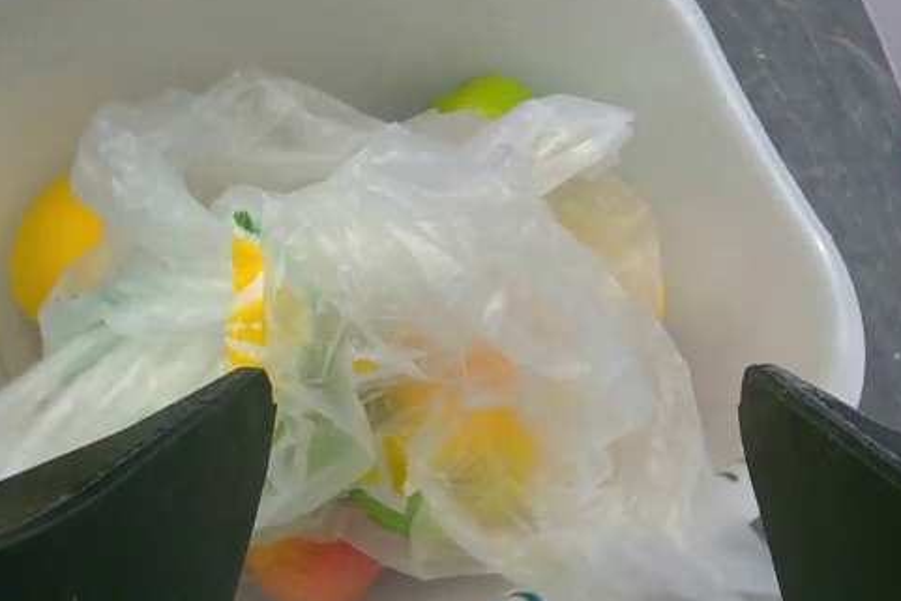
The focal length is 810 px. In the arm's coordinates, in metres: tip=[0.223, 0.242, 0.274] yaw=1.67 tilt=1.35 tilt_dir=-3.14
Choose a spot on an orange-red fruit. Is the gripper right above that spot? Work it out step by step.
Orange-red fruit: at (313, 573)
Going straight down, the gripper lands at: (338, 506)
Offset right in the picture ≈ 0.006 m (measured in the arm's xy plane; from this camera angle, the point appears left of the landing spot)
Offset up in the picture ≈ -0.015 m
Picture right, in the arm's axes = (cos(yaw), sin(yaw)) = (cos(1.67), sin(1.67)) = (-0.099, 0.995)
Picture up, in the arm's axes = (-sin(yaw), cos(yaw)) = (-0.995, -0.099)
Move = offset right × picture right + offset up × picture up = 0.006 × (-0.099, 0.995) + (-0.015) × (-0.995, -0.099) = (0.014, 0.007) m
Goal = tip + move = (0.223, 0.242) + (0.014, 0.007) = (0.237, 0.249) m
Length of the move = √(0.014² + 0.007²) = 0.016 m
Lined up (within 0.02 m)? 0.016 < 0.02, so yes
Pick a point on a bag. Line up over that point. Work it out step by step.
Bag: at (454, 287)
Going straight down, the gripper lands at: (338, 506)
Offset right in the picture ≈ 0.003 m
Offset up in the picture ≈ 0.037 m
Picture right, in the arm's axes = (cos(yaw), sin(yaw)) = (cos(1.67), sin(1.67)) = (-0.099, 0.995)
Picture up, in the arm's axes = (-sin(yaw), cos(yaw)) = (-0.995, -0.099)
Move = offset right × picture right + offset up × picture up = 0.003 × (-0.099, 0.995) + 0.037 × (-0.995, -0.099) = (-0.037, -0.001) m
Goal = tip + move = (0.223, 0.242) + (-0.037, -0.001) = (0.186, 0.241) m
Length of the move = √((-0.037)² + (-0.001)²) = 0.037 m
Lined up before moving (within 0.02 m)? 0.037 ≥ 0.02, so no
